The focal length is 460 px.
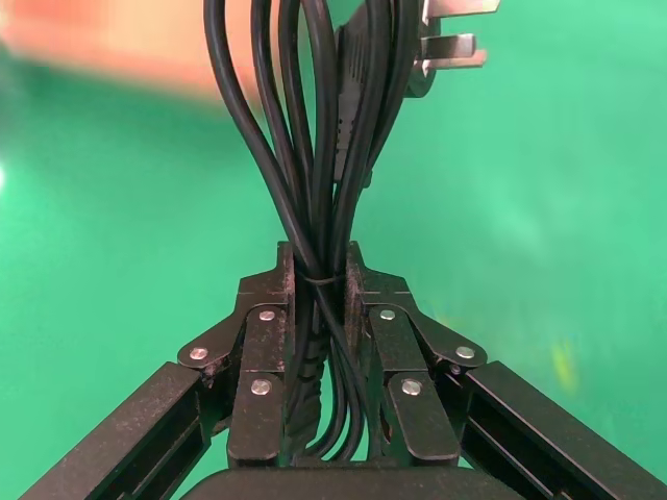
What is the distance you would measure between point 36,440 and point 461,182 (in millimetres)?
376

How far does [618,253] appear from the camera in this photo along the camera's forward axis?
11.21 inches

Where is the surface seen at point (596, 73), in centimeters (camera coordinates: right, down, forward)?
(15.6, -10.6, 28.6)

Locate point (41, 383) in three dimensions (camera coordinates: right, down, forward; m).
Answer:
(-0.232, 0.106, 0.337)

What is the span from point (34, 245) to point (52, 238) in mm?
19

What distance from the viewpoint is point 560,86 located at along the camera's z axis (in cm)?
29.0

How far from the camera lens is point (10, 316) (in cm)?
34.2

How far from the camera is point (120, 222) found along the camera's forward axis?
31.9 cm

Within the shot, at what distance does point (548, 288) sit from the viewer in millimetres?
292

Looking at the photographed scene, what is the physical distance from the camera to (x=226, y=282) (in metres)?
0.30

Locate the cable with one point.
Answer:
[317, 134]

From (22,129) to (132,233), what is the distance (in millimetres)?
133

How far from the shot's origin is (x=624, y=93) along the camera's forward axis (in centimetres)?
28.4

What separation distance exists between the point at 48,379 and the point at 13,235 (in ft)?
0.39

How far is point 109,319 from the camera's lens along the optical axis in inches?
12.66
